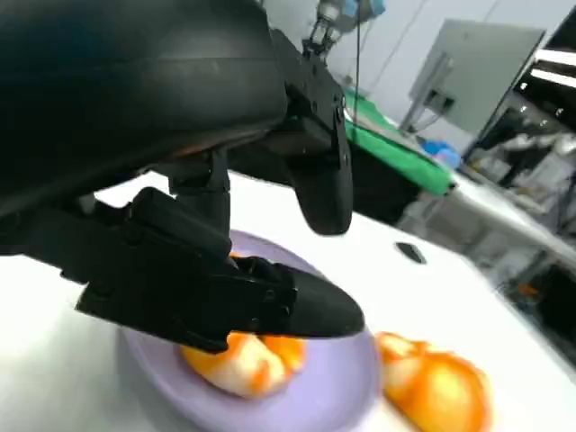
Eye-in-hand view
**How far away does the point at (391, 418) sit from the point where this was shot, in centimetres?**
26.9

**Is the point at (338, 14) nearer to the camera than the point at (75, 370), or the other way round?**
point at (75, 370)

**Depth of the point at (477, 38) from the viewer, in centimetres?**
128.4

